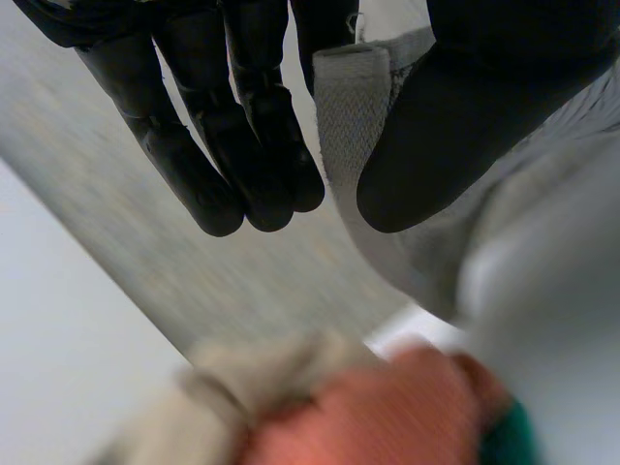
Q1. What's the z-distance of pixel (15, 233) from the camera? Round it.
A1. 0.50 metres

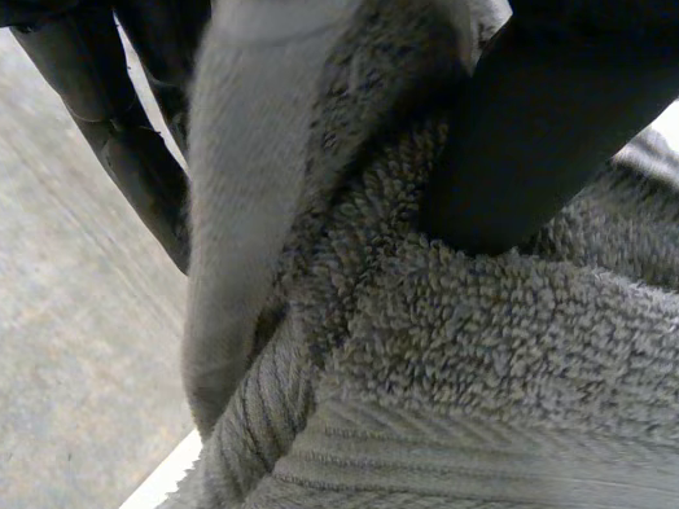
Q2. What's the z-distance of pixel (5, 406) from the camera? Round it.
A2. 0.56 metres

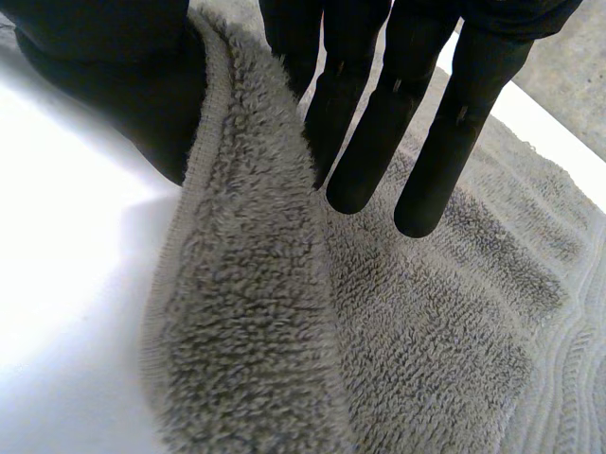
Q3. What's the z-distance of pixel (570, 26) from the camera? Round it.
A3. 0.48 metres

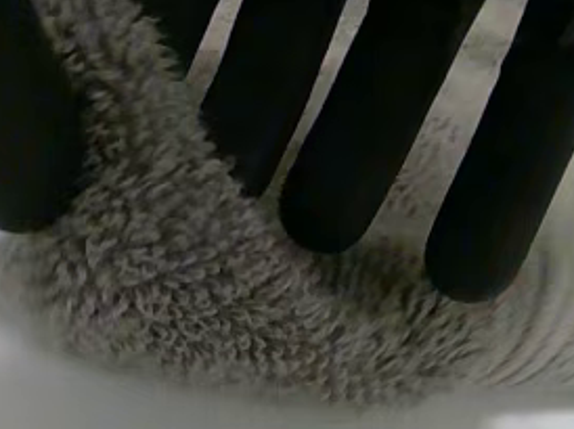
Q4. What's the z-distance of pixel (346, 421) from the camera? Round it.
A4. 0.13 metres

